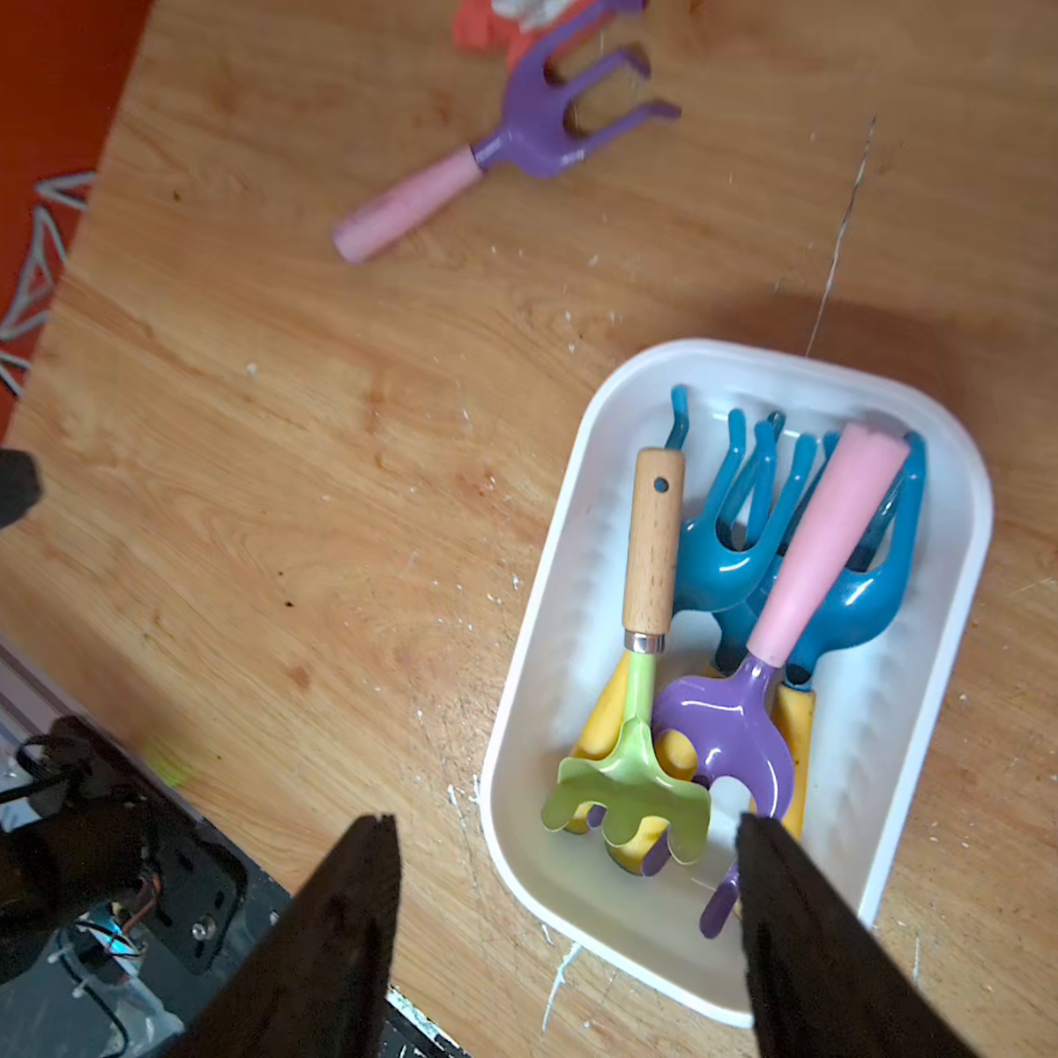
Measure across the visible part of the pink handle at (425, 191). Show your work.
True size ≈ 9.9 cm
Opposite edges: (337, 249), (474, 160)
Size in the image = √((474 - 337)² + (249 - 160)²) = 163 px
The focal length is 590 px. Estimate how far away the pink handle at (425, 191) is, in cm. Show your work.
Depth = focal length × true size / size in the image = 590 × 9.9 / 163 = 35.8 cm
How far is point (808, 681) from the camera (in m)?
0.266
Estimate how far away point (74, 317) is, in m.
0.468
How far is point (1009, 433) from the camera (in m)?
0.272
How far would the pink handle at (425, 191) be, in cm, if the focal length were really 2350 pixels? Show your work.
Depth = focal length × true size / size in the image = 2350 × 9.9 / 163 = 142.7 cm
